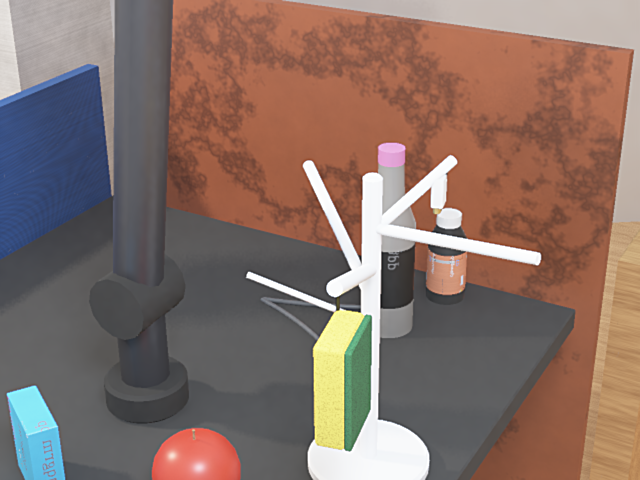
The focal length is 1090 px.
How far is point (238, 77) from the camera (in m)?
1.564
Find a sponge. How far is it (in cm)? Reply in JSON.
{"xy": [342, 380], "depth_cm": 84.2}
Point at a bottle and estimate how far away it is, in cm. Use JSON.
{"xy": [446, 262], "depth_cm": 134.1}
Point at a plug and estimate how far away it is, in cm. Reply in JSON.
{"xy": [438, 194], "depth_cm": 99.3}
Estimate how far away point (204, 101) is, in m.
1.612
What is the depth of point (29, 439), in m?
0.995
